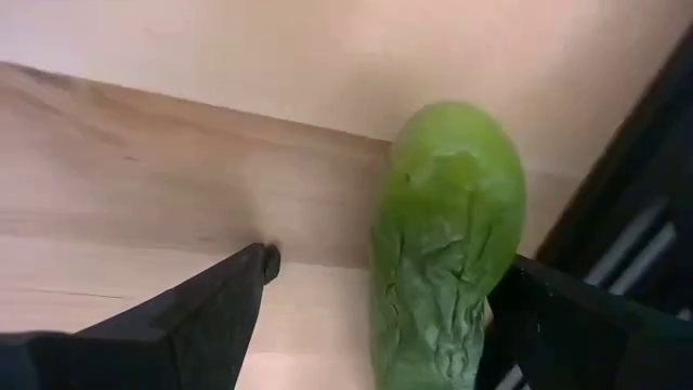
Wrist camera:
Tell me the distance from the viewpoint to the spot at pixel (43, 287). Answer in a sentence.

The range from the camera to the spot at pixel (43, 287) is 10.4 centimetres.

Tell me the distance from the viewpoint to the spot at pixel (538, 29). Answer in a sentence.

The range from the camera to the spot at pixel (538, 29) is 8.7 centimetres.

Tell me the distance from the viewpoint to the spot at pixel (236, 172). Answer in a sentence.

The range from the camera to the spot at pixel (236, 172) is 9.5 centimetres.

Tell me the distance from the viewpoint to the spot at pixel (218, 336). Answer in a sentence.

The range from the camera to the spot at pixel (218, 336) is 7.5 centimetres.

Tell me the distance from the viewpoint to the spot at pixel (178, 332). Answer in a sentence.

The range from the camera to the spot at pixel (178, 332) is 6.0 centimetres.

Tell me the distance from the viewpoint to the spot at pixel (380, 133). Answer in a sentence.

The range from the camera to the spot at pixel (380, 133) is 9.5 centimetres.

